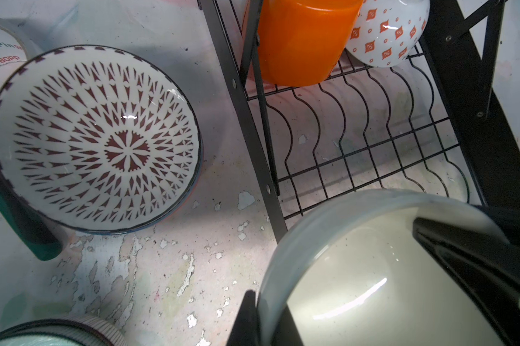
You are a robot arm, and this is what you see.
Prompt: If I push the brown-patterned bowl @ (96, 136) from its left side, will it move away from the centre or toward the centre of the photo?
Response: toward the centre

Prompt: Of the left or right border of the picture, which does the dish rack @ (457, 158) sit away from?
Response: left

